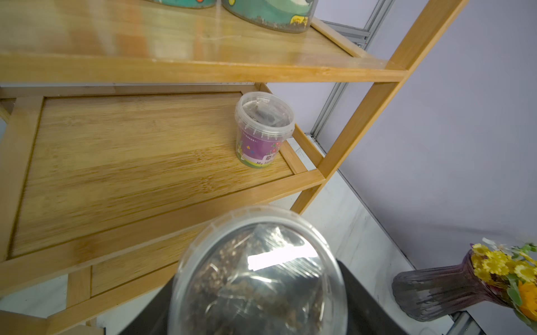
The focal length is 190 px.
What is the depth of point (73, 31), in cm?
7.3
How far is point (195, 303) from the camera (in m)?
0.063
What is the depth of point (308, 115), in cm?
81.1
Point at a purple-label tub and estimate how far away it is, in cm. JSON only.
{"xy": [263, 130], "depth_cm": 19.6}
